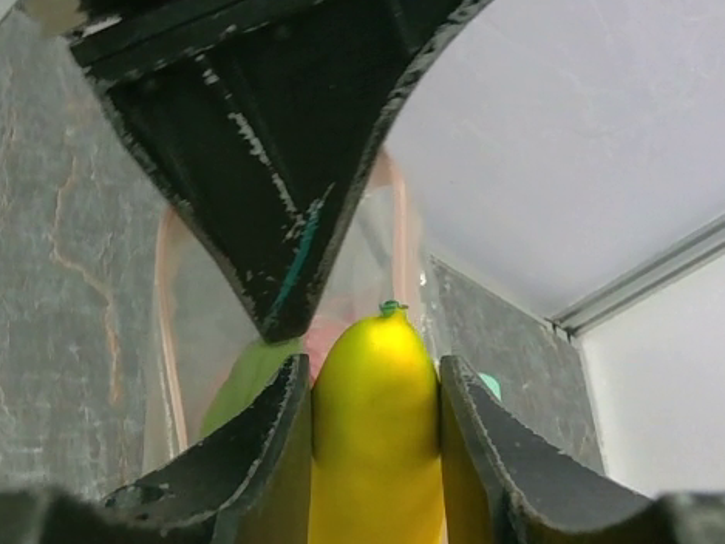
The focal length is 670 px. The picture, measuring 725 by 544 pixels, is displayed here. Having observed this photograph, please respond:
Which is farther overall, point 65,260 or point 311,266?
point 65,260

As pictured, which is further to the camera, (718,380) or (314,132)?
(718,380)

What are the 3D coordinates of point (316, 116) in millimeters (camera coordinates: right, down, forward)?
(-10, -33, 145)

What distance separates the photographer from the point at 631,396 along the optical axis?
0.79 m

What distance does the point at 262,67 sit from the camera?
0.14 meters

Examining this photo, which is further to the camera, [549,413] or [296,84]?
[549,413]

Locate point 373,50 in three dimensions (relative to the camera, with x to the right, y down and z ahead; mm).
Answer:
(2, -45, 137)

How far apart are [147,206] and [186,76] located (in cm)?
39.1

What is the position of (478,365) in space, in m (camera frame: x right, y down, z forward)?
(0.119, 0.096, 0.678)

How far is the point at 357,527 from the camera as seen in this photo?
131mm

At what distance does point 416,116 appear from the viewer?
2.244 feet

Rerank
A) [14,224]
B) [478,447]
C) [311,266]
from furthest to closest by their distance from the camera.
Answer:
[14,224] > [311,266] > [478,447]

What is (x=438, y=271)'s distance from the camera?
0.72 meters

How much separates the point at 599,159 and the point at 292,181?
2.060ft

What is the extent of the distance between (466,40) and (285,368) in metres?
0.55

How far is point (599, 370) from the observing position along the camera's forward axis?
84.2 cm

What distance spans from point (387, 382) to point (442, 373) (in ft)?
0.04

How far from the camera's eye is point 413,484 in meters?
0.13

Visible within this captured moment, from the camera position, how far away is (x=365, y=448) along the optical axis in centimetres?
12.9

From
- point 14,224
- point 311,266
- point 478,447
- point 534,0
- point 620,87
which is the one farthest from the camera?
point 620,87

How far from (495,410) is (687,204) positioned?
74.0 cm

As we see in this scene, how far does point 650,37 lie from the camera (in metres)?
0.61

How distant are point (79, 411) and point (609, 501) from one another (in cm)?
37.9
